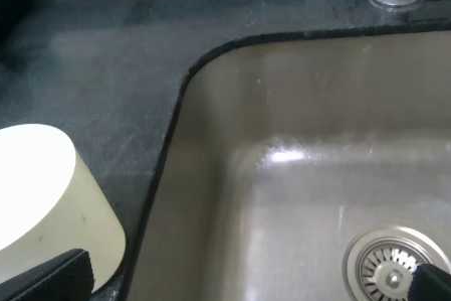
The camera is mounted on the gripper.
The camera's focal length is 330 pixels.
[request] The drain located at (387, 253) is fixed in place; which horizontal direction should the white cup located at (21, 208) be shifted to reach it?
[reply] Right.
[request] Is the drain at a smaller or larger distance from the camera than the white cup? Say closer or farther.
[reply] Farther.
